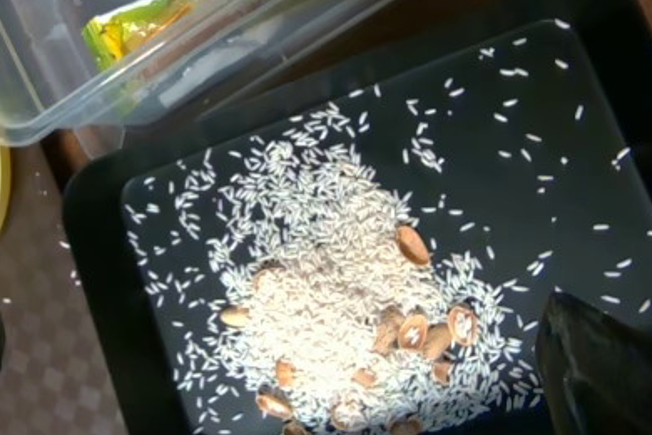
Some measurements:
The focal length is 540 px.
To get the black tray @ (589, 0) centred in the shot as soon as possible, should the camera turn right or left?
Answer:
Right.
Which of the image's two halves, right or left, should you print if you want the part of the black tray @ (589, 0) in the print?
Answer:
Right.
